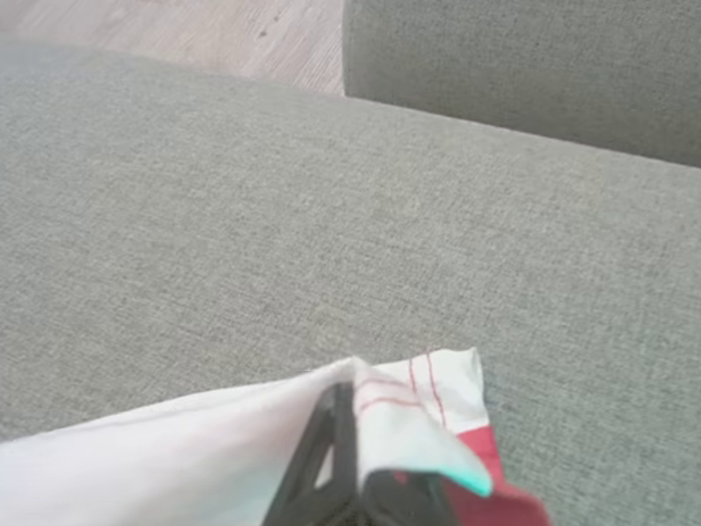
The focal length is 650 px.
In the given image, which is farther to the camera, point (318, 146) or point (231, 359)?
point (318, 146)

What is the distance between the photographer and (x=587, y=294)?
17.3cm

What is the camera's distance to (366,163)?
0.22 metres

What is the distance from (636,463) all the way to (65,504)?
13.3 cm

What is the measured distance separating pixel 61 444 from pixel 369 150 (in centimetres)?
13.3

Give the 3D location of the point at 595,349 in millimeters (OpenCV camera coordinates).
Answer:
(61, 22, 162)

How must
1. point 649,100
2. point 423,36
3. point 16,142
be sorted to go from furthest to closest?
point 423,36, point 649,100, point 16,142

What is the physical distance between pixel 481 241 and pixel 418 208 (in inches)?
0.95

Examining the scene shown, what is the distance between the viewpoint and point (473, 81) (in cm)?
39.1

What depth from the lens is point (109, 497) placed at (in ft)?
0.48

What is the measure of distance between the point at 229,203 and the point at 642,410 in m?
0.14

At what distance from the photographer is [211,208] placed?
22.0 cm

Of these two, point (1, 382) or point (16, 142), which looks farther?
point (16, 142)

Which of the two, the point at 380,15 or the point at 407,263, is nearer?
the point at 407,263

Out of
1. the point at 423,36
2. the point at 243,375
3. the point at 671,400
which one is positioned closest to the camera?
the point at 671,400

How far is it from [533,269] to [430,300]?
0.098 ft

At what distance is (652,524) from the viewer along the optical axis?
0.436 feet

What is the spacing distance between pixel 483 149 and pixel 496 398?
0.10 metres

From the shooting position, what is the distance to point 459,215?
0.20 meters

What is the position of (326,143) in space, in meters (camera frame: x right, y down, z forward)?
(-0.008, -0.041, 0.234)

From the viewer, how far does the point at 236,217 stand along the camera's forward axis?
215mm

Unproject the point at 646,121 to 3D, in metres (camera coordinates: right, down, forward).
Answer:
(0.155, -0.073, 0.352)

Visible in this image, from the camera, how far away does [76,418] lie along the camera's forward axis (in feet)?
0.58
